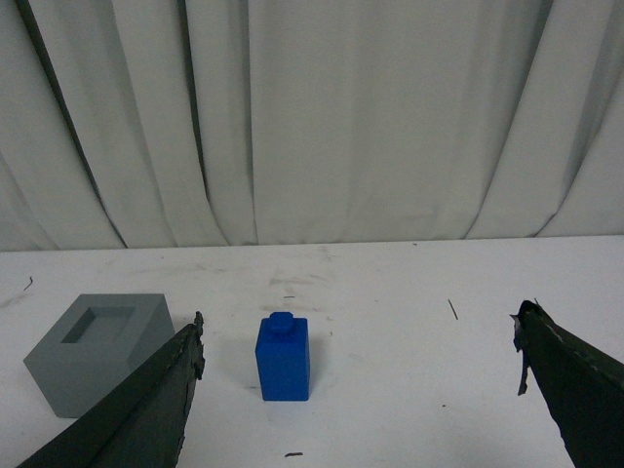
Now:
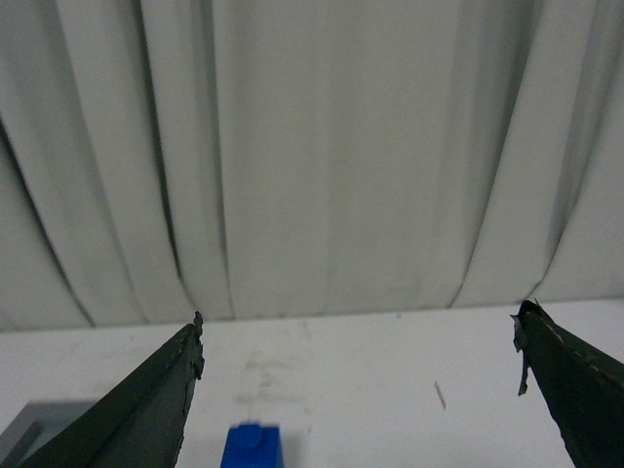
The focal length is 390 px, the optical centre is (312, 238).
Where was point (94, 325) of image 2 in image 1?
[127, 246]
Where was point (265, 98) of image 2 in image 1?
[296, 15]
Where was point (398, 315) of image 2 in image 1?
[414, 244]
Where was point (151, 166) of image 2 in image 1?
[183, 84]
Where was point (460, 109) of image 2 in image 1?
[488, 30]
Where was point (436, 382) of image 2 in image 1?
[449, 299]
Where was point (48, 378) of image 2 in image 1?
[89, 288]
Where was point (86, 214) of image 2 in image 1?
[120, 133]
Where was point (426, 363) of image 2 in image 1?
[440, 283]
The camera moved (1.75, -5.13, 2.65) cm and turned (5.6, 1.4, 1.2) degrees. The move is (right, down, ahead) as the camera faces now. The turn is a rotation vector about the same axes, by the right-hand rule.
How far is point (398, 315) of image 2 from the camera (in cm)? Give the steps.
In image 1: (414, 244)
Lens distortion: small
With the camera's turn undone = (414, 244) rotated by (-5.6, -1.4, -1.2) degrees = (405, 280)
Shift in y = 280 - 315 = -35 px
Pixels from centre = 280 - 238 = 42 px
Depth = (focal length * move down - pixels from centre * move ahead) / shift = (390 * (-5.13) - 42 * 2.65) / (-35) = (-2000.7 - 111.3) / (-35) = -2112 / (-35) = 60.3 cm
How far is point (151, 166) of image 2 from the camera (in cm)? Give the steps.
In image 1: (183, 84)
Lens distortion: small
With the camera's turn undone = (183, 84) rotated by (-5.6, -1.4, -1.2) degrees = (174, 128)
Shift in y = 128 - 166 = -38 px
Pixels from centre = 128 - 238 = -110 px
Depth = (focal length * move down - pixels from centre * move ahead) / shift = (390 * (-5.13) - (-110) * 2.65) / (-38) = (-2000.7 - (-291.5)) / (-38) = -1709.2 / (-38) = 45.0 cm
